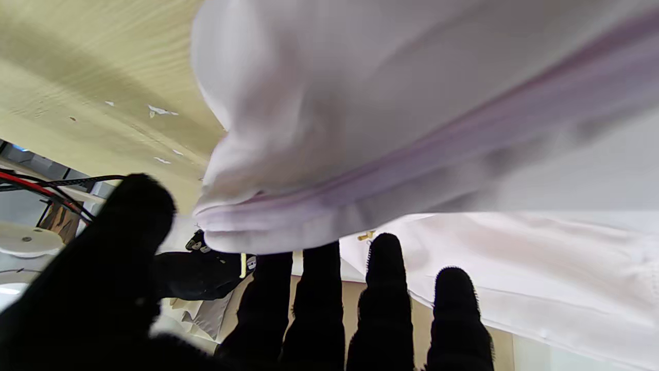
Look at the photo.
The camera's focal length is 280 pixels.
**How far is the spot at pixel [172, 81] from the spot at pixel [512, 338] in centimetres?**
Approximately 61.1 cm

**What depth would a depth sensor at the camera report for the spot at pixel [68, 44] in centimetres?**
Approximately 22.5 cm

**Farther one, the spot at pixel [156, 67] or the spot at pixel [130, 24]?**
The spot at pixel [156, 67]

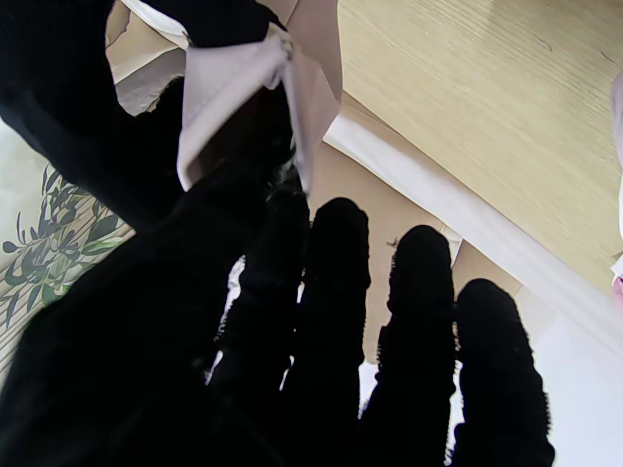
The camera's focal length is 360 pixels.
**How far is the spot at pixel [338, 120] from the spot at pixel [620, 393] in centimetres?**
Approximately 51.2 cm

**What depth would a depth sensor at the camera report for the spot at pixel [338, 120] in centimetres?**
Approximately 57.5 cm

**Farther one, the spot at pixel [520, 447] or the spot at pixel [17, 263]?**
The spot at pixel [17, 263]

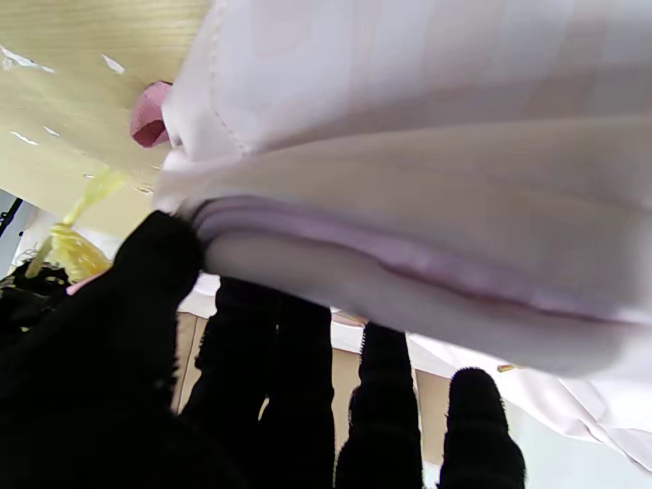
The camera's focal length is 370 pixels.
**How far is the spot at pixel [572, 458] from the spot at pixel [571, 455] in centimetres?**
Approximately 0.4 cm

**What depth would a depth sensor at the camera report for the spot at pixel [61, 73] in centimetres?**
Approximately 21.7 cm

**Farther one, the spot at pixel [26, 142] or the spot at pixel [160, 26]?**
The spot at pixel [26, 142]

